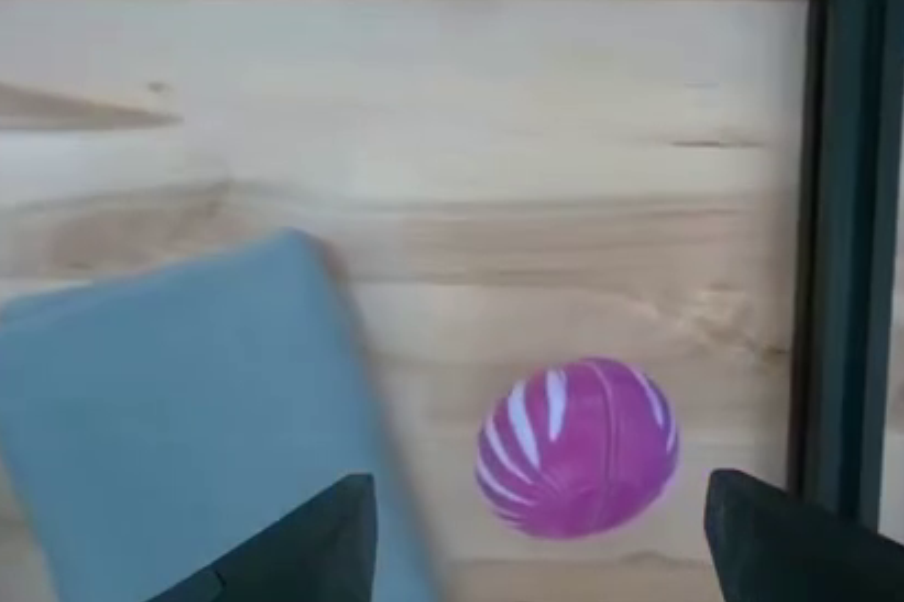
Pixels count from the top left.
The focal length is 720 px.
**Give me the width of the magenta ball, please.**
0.053 meters wide.

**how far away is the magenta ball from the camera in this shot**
0.176 meters or so.

